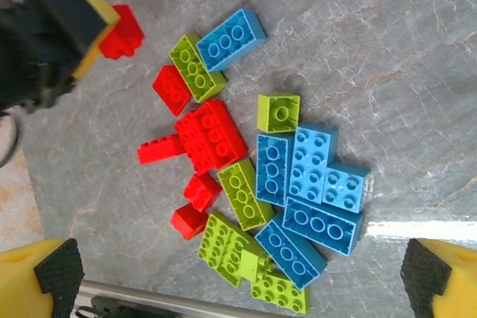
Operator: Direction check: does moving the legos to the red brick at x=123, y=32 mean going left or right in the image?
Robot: left
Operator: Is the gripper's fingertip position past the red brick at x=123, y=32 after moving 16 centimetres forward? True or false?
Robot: false
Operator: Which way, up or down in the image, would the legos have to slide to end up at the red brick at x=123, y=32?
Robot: up
